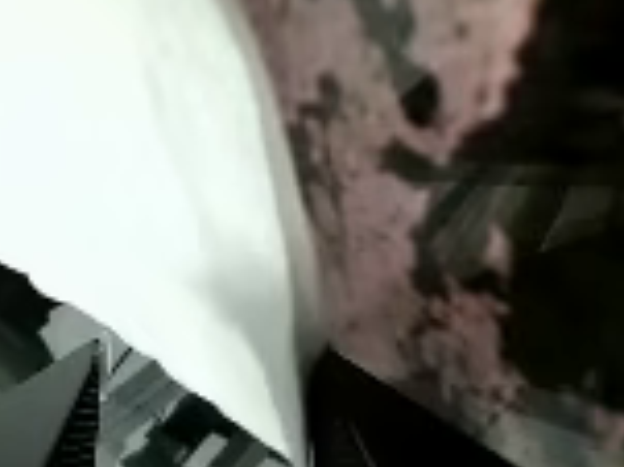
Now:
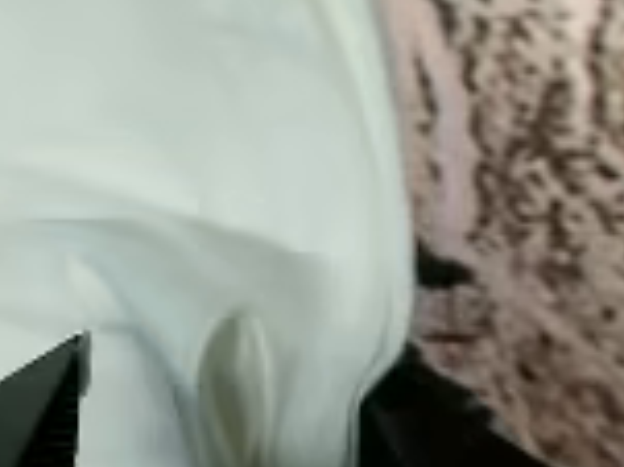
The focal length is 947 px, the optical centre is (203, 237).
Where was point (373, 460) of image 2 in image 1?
on the gripper
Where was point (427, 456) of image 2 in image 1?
on the gripper
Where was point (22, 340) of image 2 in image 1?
out of view
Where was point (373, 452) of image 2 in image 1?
on the gripper
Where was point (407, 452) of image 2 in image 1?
on the gripper
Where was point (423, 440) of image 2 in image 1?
on the gripper
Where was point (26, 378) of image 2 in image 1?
on the gripper
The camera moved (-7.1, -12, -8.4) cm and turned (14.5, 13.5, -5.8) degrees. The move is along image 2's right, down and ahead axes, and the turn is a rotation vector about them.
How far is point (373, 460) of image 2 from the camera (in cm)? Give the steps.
In image 1: it moves with the camera, so can't triangulate
Estimated depth ≈ 16.9 cm
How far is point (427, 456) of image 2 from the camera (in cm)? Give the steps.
In image 1: it moves with the camera, so can't triangulate
Estimated depth ≈ 14.5 cm
